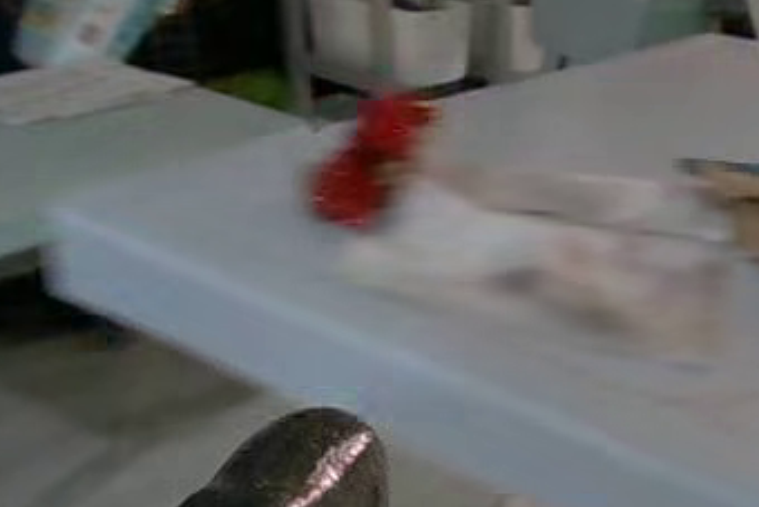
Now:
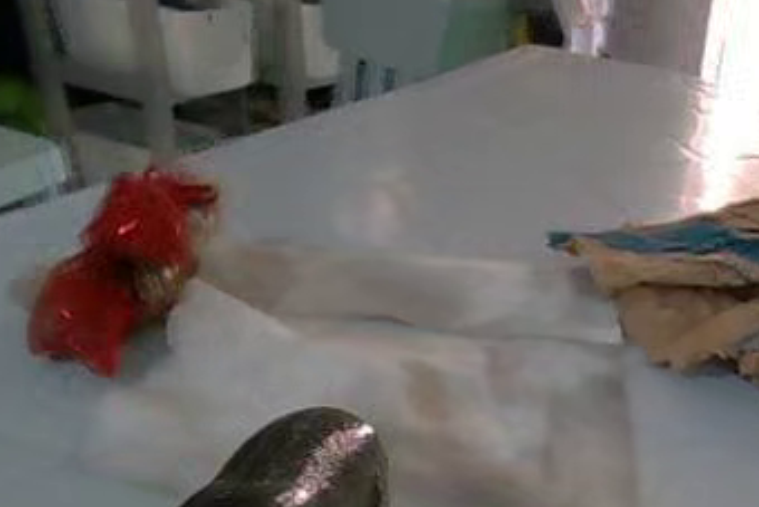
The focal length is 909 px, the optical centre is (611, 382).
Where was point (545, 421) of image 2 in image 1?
[658, 284]
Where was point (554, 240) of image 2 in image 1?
[681, 163]
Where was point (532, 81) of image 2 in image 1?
[708, 61]
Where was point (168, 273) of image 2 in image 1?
[398, 166]
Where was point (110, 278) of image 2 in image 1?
[359, 166]
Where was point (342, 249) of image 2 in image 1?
[523, 169]
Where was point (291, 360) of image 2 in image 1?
[477, 228]
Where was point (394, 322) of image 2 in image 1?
[554, 217]
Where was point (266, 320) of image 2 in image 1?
[462, 202]
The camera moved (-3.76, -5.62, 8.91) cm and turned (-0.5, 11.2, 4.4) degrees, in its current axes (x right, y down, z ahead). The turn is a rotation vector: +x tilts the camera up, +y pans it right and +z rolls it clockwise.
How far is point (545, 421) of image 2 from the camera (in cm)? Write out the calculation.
In image 1: (658, 284)
Lens distortion: small
With the camera's turn undone = (658, 284) rotated by (0.5, -11.2, -4.4) degrees = (471, 278)
Parallax in y = 278 - 421 = -143 px
Pixels from centre = 278 - 382 = -104 px
Depth = (focal length * move down - pixels from centre * move ahead) / parallax = (909 * (-5.62) - (-104) * 8.91) / (-143) = (-5108.58 - (-926.64)) / (-143) = -4181.94 / (-143) = 29.2 cm
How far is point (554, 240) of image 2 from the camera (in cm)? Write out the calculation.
In image 1: (681, 163)
Lens distortion: small
With the camera's turn undone = (681, 163) rotated by (0.5, -11.2, -4.4) degrees = (485, 155)
Parallax in y = 155 - 240 = -85 px
Pixels from centre = 155 - 382 = -227 px
Depth = (focal length * move down - pixels from centre * move ahead) / parallax = (909 * (-5.62) - (-227) * 8.91) / (-85) = (-5108.58 - (-2022.57)) / (-85) = -3086.01 / (-85) = 36.3 cm
